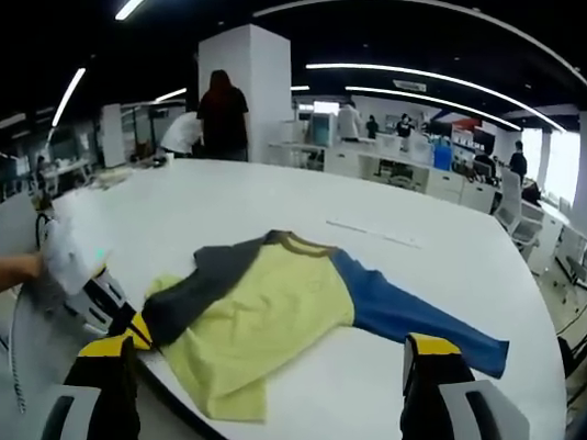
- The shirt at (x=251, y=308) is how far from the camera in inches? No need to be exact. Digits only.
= 13
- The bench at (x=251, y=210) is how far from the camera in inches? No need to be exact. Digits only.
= 29
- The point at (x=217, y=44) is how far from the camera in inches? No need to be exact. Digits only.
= 101
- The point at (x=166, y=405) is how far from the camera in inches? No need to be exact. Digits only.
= 8
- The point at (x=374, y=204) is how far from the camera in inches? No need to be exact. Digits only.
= 33
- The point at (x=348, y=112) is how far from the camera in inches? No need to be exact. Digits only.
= 163
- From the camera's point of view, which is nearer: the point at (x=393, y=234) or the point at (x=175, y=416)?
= point at (x=175, y=416)
